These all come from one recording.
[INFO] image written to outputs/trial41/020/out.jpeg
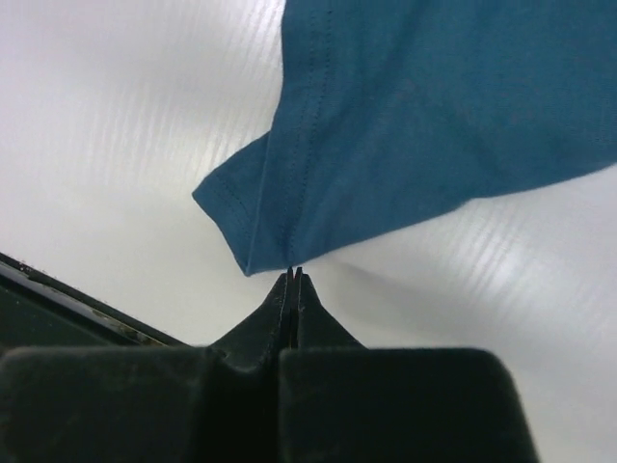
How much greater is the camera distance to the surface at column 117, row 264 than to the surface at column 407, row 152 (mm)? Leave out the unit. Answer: 51
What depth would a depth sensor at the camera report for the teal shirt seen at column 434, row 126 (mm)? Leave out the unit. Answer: 157
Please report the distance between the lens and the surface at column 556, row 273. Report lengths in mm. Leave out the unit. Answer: 163
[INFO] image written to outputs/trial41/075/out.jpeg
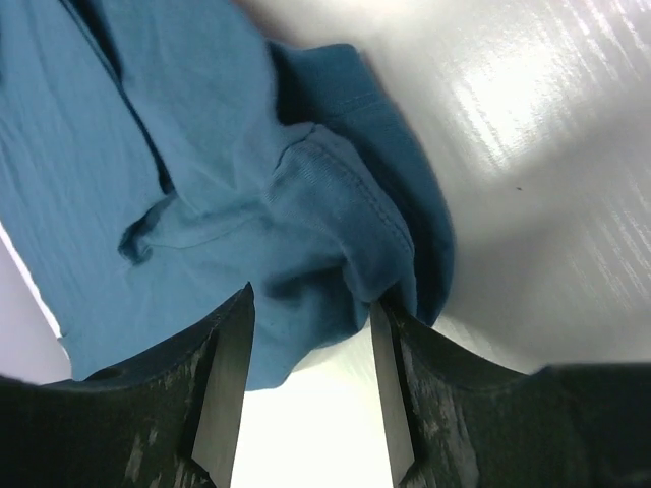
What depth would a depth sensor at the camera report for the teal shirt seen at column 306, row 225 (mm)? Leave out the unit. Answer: 143
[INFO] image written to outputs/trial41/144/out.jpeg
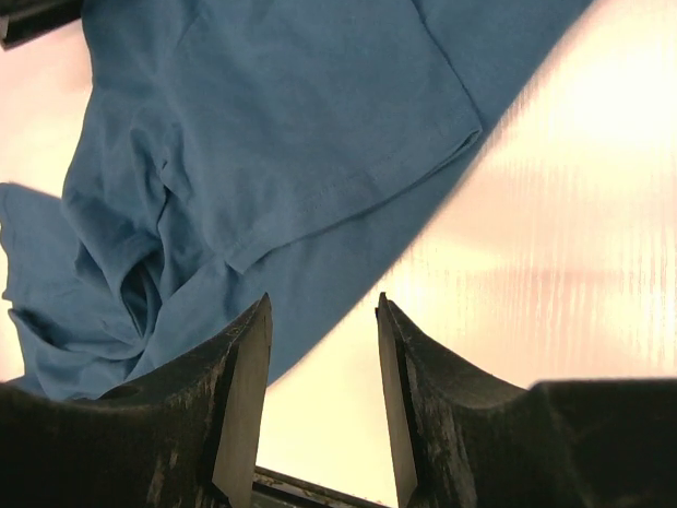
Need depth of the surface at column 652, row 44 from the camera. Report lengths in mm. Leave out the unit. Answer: 178
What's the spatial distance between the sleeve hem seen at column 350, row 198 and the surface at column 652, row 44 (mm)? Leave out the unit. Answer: 156
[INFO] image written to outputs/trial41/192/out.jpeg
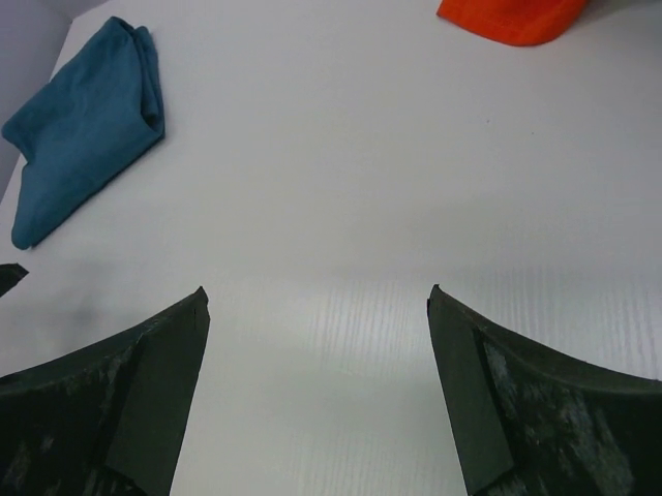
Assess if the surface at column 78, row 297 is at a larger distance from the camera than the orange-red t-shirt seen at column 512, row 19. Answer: yes
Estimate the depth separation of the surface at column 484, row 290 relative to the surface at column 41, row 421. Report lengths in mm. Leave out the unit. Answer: 186
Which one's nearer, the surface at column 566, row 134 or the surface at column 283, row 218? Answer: surface at column 566, row 134
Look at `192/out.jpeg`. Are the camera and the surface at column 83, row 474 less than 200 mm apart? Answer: yes
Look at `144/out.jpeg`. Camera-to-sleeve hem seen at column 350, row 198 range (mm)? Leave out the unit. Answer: 252
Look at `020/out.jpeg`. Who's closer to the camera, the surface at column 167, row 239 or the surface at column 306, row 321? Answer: surface at column 306, row 321
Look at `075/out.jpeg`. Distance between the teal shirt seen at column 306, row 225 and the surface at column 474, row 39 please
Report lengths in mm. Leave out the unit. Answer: 76
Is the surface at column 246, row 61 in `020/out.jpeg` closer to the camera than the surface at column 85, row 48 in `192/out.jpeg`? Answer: yes
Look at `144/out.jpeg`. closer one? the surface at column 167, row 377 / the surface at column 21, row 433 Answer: surface at column 21, row 433
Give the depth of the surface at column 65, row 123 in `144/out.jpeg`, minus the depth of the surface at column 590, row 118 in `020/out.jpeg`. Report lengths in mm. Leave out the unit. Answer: 212
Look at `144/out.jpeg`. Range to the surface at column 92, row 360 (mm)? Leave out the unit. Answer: 387
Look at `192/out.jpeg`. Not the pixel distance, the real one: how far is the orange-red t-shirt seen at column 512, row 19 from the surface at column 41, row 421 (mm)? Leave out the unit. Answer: 350
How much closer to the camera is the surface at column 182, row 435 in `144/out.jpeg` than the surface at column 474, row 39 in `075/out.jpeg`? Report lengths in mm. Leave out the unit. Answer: 34
